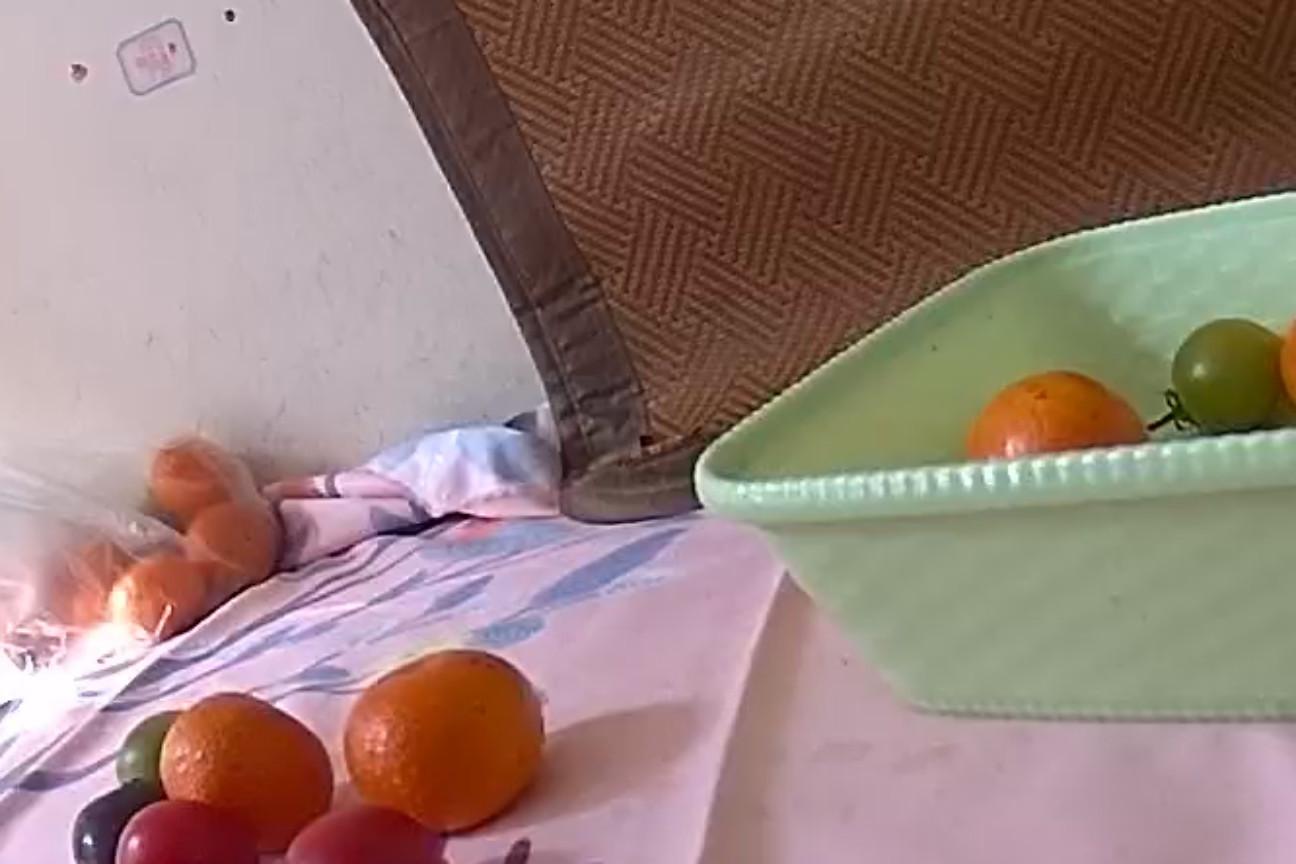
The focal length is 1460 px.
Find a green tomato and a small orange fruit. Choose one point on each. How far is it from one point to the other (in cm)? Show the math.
Green tomato: pixel (1226, 384), depth: about 31.2 cm
Small orange fruit: pixel (1053, 411), depth: about 26.5 cm
Gap across the image: about 5.5 cm
Depth gap = 31.2 - 26.5 = 4.7 cm
Total distance = sqrt(gap across the image^2 + depth gap^2) = sqrt(5.5^2 + 4.7^2) = 7.2 cm
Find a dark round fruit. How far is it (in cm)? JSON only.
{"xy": [113, 806], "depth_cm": 30.0}
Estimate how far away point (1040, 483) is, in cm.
20.1
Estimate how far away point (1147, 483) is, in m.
0.191
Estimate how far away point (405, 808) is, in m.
0.276
